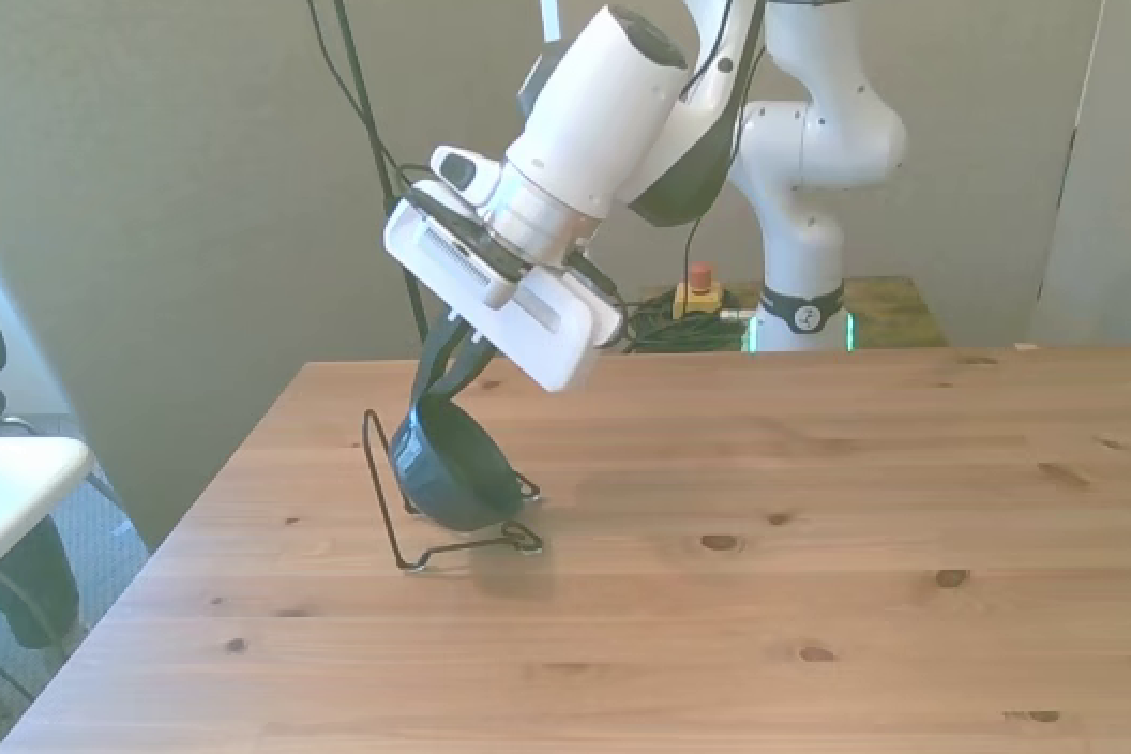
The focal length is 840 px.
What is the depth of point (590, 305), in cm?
61.7
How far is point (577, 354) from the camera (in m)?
0.623
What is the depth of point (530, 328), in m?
0.633
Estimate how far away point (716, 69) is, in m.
0.714
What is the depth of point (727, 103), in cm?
71.2
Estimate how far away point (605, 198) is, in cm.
61.3
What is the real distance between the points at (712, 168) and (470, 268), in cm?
21.1
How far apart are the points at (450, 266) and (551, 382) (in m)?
0.123
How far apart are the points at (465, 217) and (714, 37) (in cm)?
28.3
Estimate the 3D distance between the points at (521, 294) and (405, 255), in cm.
10.7
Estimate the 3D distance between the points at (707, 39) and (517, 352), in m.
0.338
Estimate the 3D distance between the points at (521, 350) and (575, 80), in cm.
19.8
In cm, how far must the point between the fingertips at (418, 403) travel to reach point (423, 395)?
1.9
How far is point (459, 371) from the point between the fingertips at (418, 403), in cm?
5.2
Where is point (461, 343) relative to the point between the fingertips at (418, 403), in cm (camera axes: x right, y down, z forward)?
4.5, -4.7, -3.5
